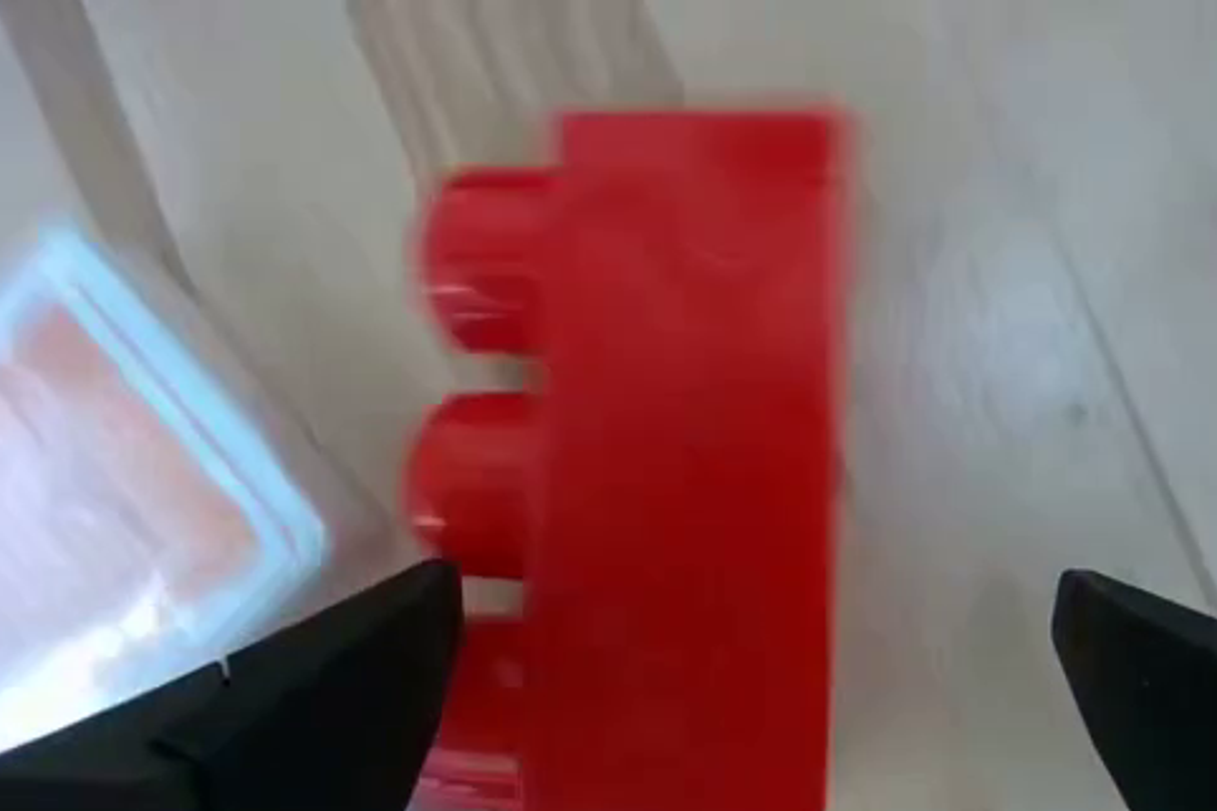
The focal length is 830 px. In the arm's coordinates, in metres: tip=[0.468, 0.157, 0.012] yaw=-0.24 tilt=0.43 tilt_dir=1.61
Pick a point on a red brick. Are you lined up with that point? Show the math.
Red brick: at (660, 481)
Where the gripper would land: (765, 596)
Offset right in the image ≈ -0.013 m
Offset up in the image ≈ 0.015 m
Image right, in the arm's axes = (cos(yaw), sin(yaw)) = (cos(-0.24), sin(-0.24)) = (0.971, -0.238)
Image up, in the arm's axes = (-sin(yaw), cos(yaw)) = (0.238, 0.971)
Move = offset right * image right + offset up * image up = -0.013 * (0.971, -0.238) + 0.015 * (0.238, 0.971) = (-0.009, 0.018) m
Goal = tip + move = (0.468, 0.157) + (-0.009, 0.018) = (0.459, 0.175) m
Distance to move = sqrt((-0.009)^2 + 0.018^2) = 0.02012 m
Lined up (within 0.02 m)? 0.02012 >= 0.02, so no
